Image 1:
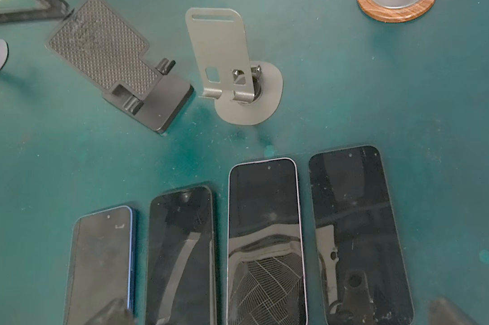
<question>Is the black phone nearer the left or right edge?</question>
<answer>Right</answer>
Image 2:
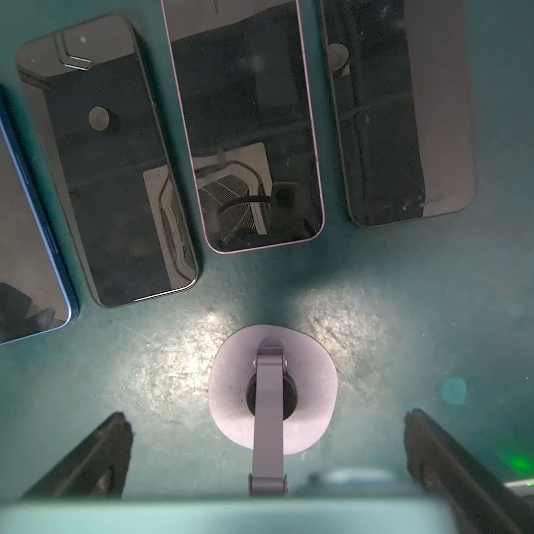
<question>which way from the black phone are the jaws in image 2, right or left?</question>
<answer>Left</answer>
